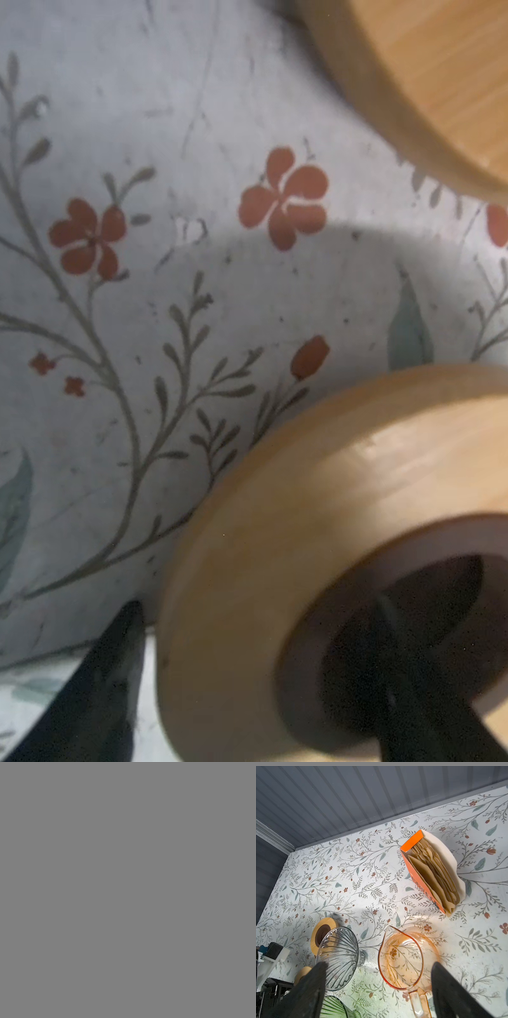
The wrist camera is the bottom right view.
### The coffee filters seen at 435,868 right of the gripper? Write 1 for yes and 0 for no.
1

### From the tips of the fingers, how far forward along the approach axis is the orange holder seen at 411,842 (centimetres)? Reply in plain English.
The gripper's remaining advance to be level with the orange holder seen at 411,842 is 21.3 cm.

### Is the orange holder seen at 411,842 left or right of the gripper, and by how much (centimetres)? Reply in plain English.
With respect to the gripper tips, the lateral displacement of the orange holder seen at 411,842 is 6.6 cm to the right.

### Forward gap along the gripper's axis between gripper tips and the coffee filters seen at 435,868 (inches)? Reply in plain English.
In the gripper's forward direction, the gap from the tips to the coffee filters seen at 435,868 measures 7.2 in.

